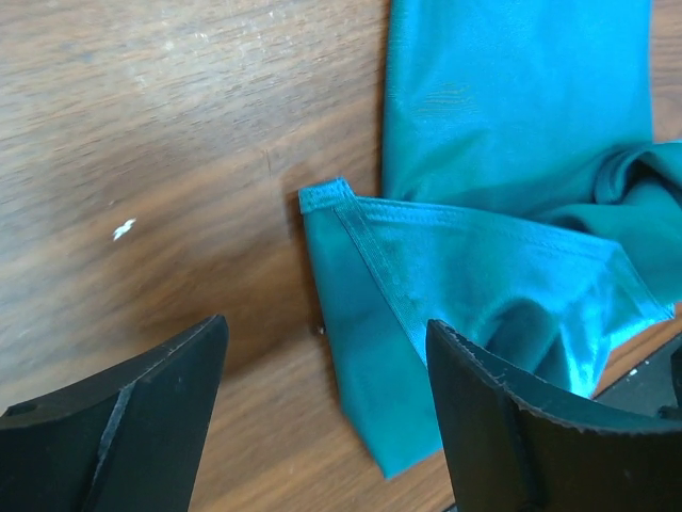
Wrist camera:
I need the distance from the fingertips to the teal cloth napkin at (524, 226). 9.2 centimeters
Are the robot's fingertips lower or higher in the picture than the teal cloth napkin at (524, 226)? lower
